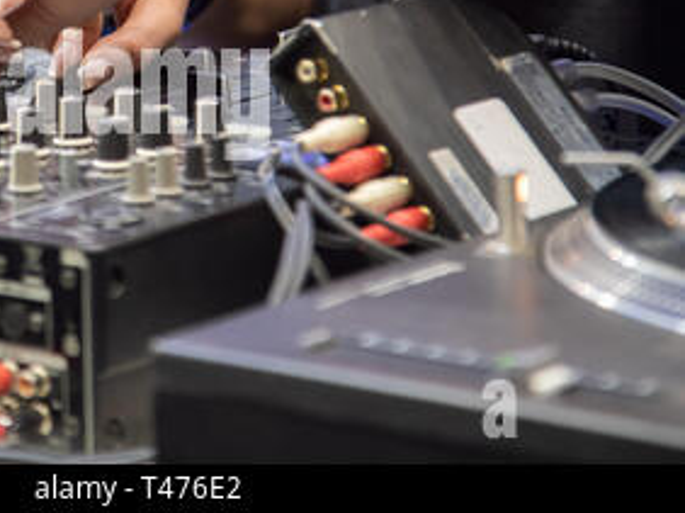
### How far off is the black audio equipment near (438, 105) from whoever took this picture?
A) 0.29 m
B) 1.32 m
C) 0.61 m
B

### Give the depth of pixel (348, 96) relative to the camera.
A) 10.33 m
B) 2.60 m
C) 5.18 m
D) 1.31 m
D

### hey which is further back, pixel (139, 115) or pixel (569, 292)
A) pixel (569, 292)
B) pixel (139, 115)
B

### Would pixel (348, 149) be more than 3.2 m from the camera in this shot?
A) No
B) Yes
A

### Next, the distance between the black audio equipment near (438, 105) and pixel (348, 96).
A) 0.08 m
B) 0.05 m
B

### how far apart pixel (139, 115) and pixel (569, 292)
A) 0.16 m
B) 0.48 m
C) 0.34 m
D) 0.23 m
C

